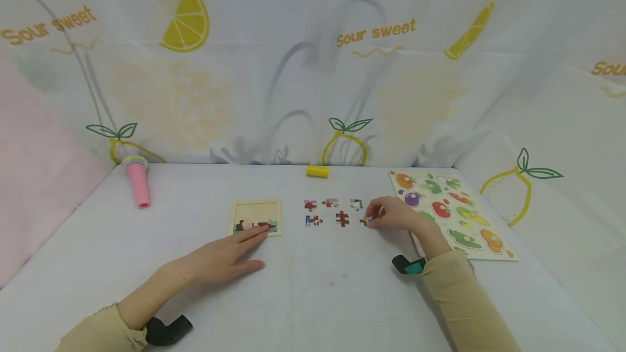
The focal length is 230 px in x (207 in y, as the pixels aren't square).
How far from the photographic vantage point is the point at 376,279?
0.43m

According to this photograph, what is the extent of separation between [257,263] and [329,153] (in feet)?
1.25

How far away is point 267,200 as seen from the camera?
54.6cm

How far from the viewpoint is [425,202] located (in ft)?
1.90

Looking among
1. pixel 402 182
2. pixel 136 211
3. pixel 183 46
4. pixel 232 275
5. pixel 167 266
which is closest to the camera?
pixel 167 266

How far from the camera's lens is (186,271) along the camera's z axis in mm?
318

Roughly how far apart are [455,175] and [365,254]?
0.41 meters

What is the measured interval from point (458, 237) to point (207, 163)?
0.65 m

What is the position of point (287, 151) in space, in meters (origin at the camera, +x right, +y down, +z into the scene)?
(-0.088, -0.078, 0.645)

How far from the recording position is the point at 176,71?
1.509 ft

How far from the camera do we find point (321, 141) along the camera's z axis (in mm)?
635

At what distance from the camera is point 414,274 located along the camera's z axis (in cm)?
40.4

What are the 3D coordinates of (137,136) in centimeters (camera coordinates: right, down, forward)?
(-43.2, -10.4, 54.9)

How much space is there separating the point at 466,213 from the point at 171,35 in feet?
2.45

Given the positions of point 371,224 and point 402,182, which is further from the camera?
point 402,182

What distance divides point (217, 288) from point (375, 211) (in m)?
0.36

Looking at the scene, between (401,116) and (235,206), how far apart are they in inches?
18.80

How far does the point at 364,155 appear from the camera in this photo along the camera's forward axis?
67.0 centimetres

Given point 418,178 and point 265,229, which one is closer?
point 265,229

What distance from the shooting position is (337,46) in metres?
0.47

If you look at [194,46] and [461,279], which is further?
[194,46]

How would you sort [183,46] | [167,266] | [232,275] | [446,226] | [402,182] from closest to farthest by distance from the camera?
[167,266], [232,275], [183,46], [446,226], [402,182]

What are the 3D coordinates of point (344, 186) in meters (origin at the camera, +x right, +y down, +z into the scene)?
(0.068, 0.032, 0.613)
